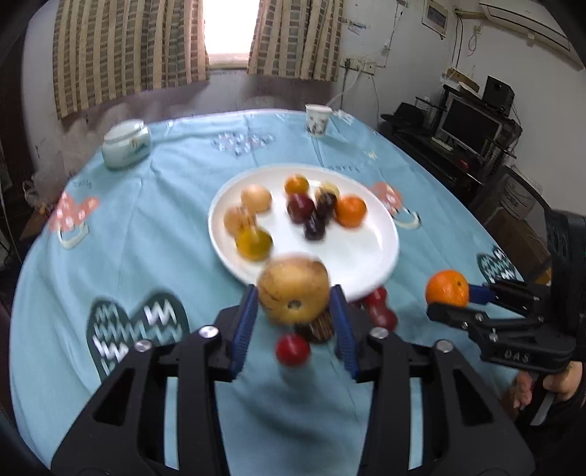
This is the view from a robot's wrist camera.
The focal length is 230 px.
Figure out whether the monitor at <467, 124> or the tan round fruit at <255, 197> is nearer the camera. Answer in JSON.
Answer:
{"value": "tan round fruit"}
Find the true width of the tan round fruit at <255, 197>. I need it in cm. Answer in JSON.
Answer:
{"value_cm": 4.3}
In the actual world, the white plate at <359, 258> is how far from the monitor at <467, 124>? I need it in cm. Answer in JSON.
Answer:
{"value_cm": 149.1}
Estimate how far from the lens the paper cup at <318, 114> is. I need it in cm. Answer in JSON.
Answer:
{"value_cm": 53.9}
camera to the white plate at <359, 258> distance pls
I need it in cm. Answer in JSON.
Answer:
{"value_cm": 28.9}
How far would I have to move to get from the tan round fruit at <255, 197> to the paper cup at <318, 114> in a straight line? I need it in cm. Answer in JSON.
Answer:
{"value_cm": 36.8}
